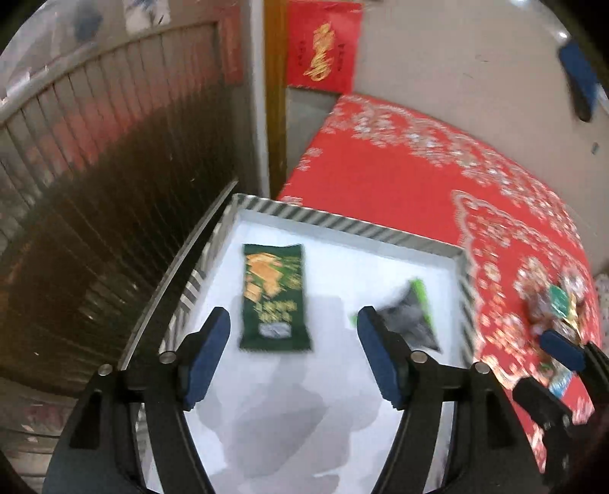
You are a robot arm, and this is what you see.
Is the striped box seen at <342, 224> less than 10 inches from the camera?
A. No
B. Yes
B
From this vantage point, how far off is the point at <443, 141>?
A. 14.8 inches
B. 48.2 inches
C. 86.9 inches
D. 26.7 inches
A
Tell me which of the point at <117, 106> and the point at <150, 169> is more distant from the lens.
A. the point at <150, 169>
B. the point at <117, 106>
A
